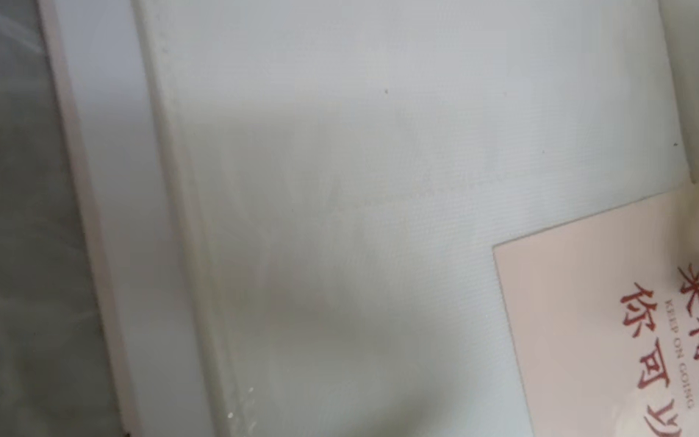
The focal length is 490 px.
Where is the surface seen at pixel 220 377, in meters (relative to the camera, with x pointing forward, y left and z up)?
(0.101, 0.025, -0.030)

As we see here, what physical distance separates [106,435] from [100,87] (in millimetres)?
61

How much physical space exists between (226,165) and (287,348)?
38 millimetres

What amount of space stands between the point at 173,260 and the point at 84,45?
4.1cm

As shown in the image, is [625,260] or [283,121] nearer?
[283,121]

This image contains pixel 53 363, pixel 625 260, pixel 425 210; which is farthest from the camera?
pixel 625 260

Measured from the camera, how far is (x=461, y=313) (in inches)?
4.71

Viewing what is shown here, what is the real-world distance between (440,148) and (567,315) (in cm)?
5.8

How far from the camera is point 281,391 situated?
0.104 metres

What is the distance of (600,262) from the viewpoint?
0.455 feet

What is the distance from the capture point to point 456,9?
132 mm

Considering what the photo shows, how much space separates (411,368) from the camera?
11.3cm

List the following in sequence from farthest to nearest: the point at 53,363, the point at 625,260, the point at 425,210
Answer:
1. the point at 625,260
2. the point at 425,210
3. the point at 53,363

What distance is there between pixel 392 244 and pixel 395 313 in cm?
1.5

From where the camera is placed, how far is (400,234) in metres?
0.116

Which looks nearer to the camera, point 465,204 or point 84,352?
point 84,352

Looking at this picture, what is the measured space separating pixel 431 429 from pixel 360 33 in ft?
0.293

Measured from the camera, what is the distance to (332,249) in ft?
0.361

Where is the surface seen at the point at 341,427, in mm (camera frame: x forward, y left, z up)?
(107, 1, -43)

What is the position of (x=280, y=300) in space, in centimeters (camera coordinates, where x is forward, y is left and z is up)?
(10.6, 1.4, -1.6)

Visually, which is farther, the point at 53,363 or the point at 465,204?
the point at 465,204

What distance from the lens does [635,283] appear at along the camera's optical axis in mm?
143

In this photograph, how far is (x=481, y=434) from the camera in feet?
0.388
